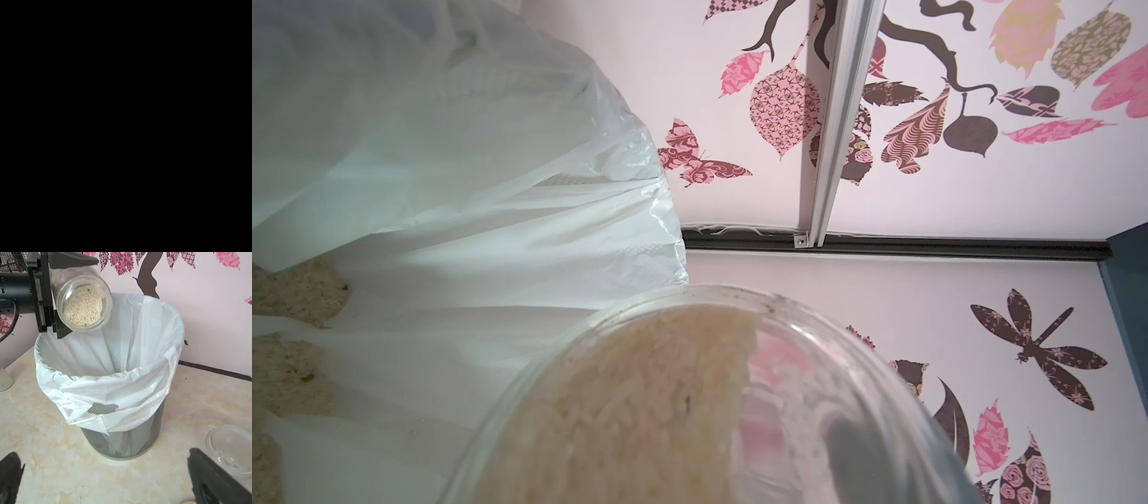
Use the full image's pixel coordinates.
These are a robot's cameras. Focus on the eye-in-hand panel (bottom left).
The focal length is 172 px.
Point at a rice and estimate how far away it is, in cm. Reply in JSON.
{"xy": [83, 307], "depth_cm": 25.1}
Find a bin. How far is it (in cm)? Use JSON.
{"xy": [131, 441], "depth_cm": 35.2}
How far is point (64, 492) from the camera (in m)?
0.387
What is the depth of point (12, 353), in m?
0.837
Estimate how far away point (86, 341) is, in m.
0.421
